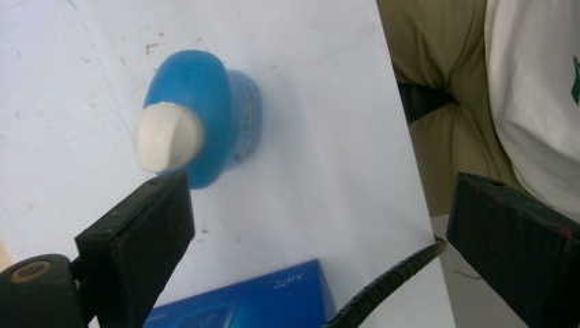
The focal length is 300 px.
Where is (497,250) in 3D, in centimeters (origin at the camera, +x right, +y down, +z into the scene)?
(5.3, 2.2, 7.6)

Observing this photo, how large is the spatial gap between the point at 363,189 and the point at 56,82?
0.36 m

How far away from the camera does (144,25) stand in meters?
0.31

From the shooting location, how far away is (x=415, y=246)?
0.35m

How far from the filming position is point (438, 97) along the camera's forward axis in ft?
1.61

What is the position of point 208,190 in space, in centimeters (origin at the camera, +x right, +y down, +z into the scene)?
(-9.4, 3.0, 34.2)

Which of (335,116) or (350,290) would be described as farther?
(350,290)

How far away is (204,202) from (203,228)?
0.03 meters

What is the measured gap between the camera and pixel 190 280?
36.1 cm

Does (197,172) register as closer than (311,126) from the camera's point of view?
Yes

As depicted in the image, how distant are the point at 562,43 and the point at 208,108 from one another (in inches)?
13.64

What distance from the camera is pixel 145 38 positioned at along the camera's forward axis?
1.033 ft

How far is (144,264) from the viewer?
0.226 ft

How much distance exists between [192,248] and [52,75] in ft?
0.81

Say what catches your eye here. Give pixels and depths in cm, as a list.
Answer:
- box (260, 301): 30.3 cm
- white cap (168, 137): 13.2 cm

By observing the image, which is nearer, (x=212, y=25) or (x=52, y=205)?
(x=212, y=25)

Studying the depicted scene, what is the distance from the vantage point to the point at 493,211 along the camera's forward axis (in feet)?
0.25

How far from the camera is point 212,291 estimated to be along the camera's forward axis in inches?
14.10
